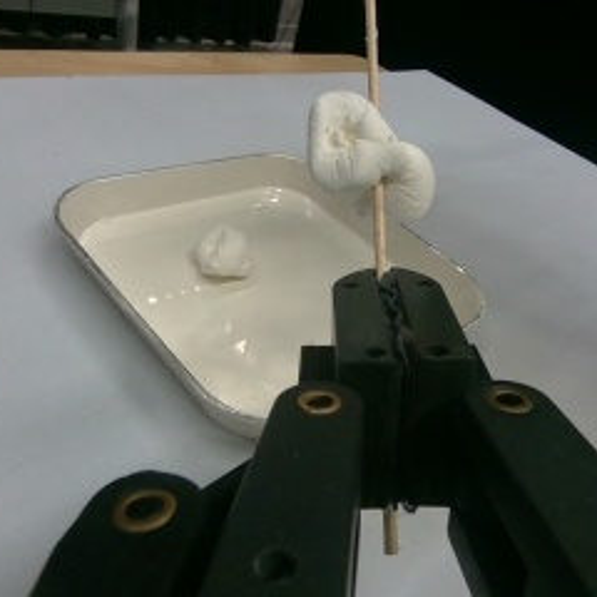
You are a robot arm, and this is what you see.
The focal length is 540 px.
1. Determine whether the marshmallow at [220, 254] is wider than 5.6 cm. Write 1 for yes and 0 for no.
0
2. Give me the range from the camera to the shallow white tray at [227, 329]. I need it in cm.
21.4 cm
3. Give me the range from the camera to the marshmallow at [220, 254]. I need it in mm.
231 mm
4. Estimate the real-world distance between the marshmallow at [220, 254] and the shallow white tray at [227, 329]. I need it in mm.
36 mm
